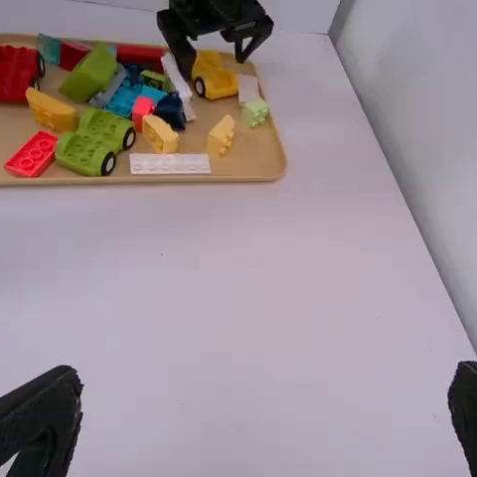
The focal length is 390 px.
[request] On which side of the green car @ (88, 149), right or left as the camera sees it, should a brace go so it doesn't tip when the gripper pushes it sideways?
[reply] Left.
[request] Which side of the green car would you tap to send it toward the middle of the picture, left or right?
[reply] Left.
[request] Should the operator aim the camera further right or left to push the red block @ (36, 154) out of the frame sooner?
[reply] Right.
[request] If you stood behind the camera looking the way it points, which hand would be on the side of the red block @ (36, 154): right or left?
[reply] Left.
